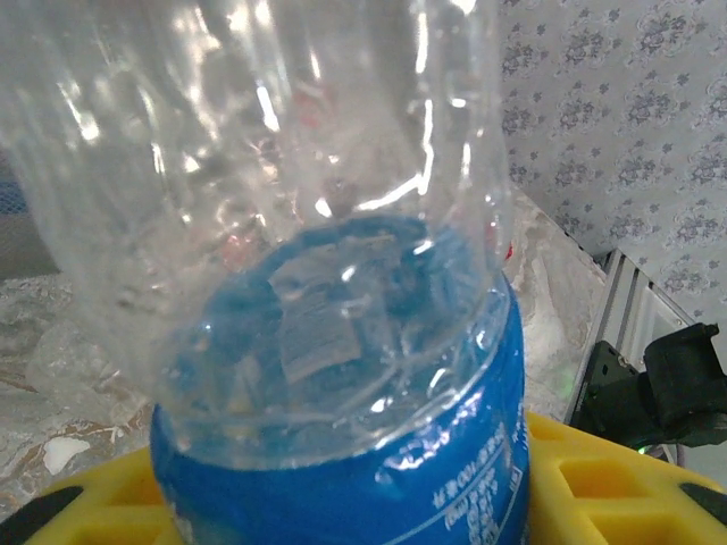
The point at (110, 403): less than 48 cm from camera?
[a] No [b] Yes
[b] Yes
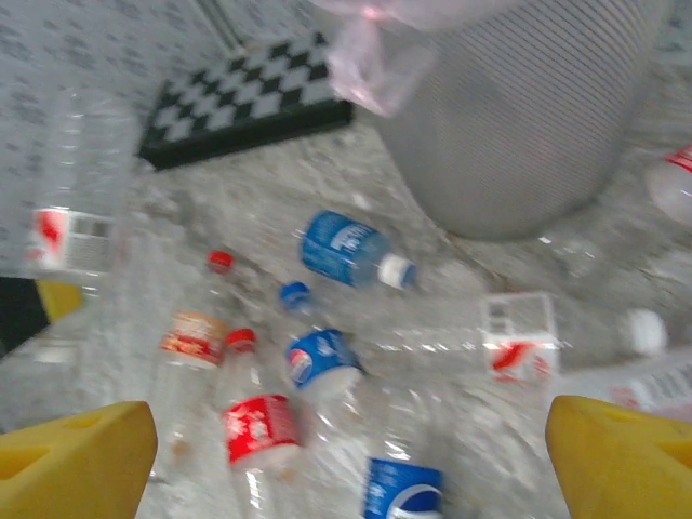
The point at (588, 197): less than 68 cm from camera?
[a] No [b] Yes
[b] Yes
